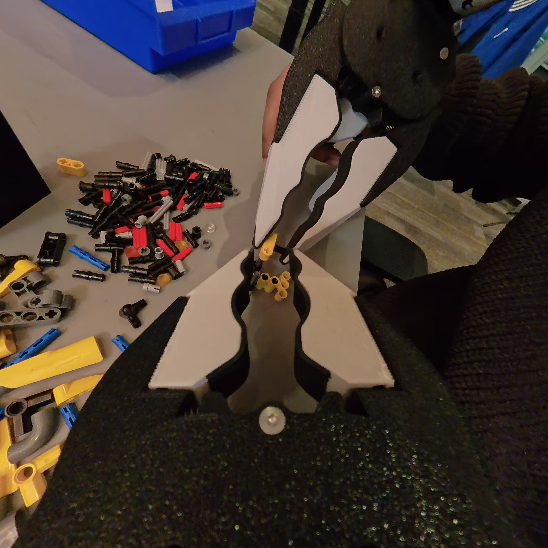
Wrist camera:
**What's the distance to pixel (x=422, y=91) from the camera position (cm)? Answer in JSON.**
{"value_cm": 13.3}

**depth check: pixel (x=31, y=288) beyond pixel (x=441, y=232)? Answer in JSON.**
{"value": false}

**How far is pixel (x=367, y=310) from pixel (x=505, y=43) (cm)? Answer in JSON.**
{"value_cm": 200.9}

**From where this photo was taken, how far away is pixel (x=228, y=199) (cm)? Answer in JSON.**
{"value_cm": 21.5}

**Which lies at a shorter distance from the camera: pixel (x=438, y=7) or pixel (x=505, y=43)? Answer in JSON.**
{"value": "pixel (x=438, y=7)"}

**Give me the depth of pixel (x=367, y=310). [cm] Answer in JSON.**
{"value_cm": 8.9}

